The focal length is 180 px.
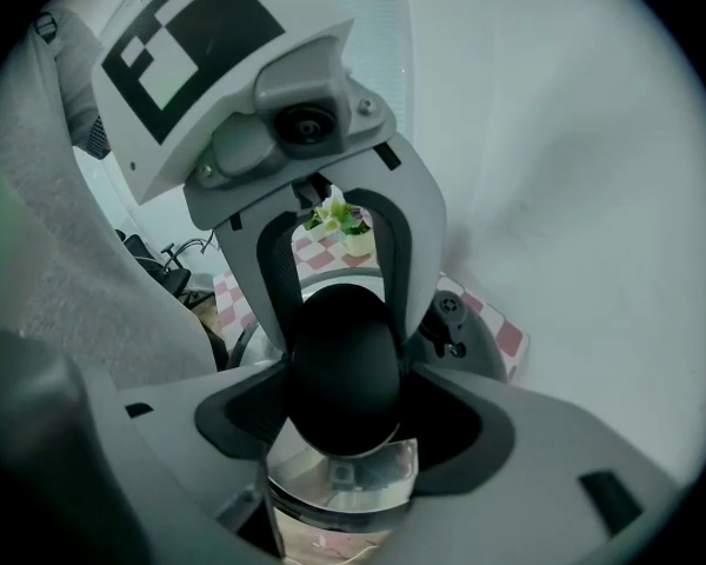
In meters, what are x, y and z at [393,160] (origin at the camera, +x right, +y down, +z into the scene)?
(0.022, -0.064, 0.082)

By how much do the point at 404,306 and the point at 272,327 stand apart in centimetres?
8.7

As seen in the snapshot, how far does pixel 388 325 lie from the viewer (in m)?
0.103

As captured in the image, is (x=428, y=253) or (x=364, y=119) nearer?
(x=364, y=119)

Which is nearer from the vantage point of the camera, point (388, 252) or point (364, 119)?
point (364, 119)

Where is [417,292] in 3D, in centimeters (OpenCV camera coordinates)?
(3.9, 0.6, 10.5)

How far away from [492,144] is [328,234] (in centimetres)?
66.8

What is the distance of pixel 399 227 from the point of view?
0.314 ft

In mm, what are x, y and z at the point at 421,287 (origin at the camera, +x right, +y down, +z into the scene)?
(41, 3, 104)

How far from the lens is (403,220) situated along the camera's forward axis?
9.3cm

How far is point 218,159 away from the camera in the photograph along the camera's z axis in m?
0.062

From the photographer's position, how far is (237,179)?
0.073 metres

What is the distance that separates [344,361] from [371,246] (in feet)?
1.616

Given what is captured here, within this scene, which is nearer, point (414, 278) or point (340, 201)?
point (414, 278)

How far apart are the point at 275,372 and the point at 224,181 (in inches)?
3.81

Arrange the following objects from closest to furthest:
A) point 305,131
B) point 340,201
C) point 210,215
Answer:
point 305,131, point 210,215, point 340,201

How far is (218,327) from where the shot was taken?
4.176 ft

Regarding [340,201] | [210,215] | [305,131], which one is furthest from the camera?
[340,201]

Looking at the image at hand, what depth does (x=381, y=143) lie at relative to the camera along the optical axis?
0.076 meters

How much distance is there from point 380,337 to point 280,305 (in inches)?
2.59

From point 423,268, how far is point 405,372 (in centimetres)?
5.7

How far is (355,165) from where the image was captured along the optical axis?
8.1 centimetres

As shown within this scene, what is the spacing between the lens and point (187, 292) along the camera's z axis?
4.759 ft
